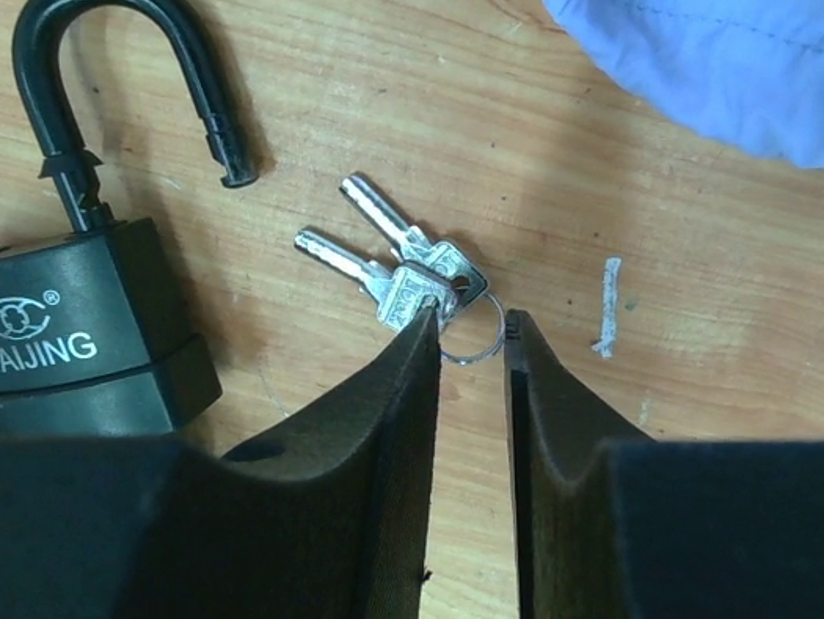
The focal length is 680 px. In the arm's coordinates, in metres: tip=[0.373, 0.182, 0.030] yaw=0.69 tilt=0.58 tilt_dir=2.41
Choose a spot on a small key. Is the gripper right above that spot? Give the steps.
Small key: pixel (437, 256)
Spot straight below the gripper: (481, 306)
Offset right in the picture ~ -0.010 m
Offset up in the picture ~ 0.012 m
Picture right, in the arm's axes = (cos(yaw), sin(yaw)) = (cos(0.69), sin(0.69)) = (0.771, 0.637)
Picture up, in the arm's axes = (-sin(yaw), cos(yaw)) = (-0.637, 0.771)
Move = offset right * picture right + offset up * picture up = -0.010 * (0.771, 0.637) + 0.012 * (-0.637, 0.771) = (-0.015, 0.003) m
Goal = tip + move = (0.373, 0.182) + (-0.015, 0.003) = (0.358, 0.185) m
Distance to move = sqrt((-0.015)**2 + 0.003**2) = 0.015 m
Lined up (within 0.02 m)? 0.015 < 0.02, so yes
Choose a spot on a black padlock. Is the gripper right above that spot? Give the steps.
Black padlock: pixel (80, 351)
Spot straight below the gripper: (481, 306)
Offset right in the picture ~ -0.086 m
Offset up in the picture ~ -0.004 m
Picture right, in the arm's axes = (cos(yaw), sin(yaw)) = (cos(0.69), sin(0.69)) = (0.771, 0.637)
Picture up, in the arm's axes = (-sin(yaw), cos(yaw)) = (-0.637, 0.771)
Move = offset right * picture right + offset up * picture up = -0.086 * (0.771, 0.637) + (-0.004) * (-0.637, 0.771) = (-0.064, -0.058) m
Goal = tip + move = (0.373, 0.182) + (-0.064, -0.058) = (0.309, 0.124) m
Distance to move = sqrt((-0.064)**2 + (-0.058)**2) = 0.086 m
Lined up (within 0.02 m)? 0.086 >= 0.02, so no
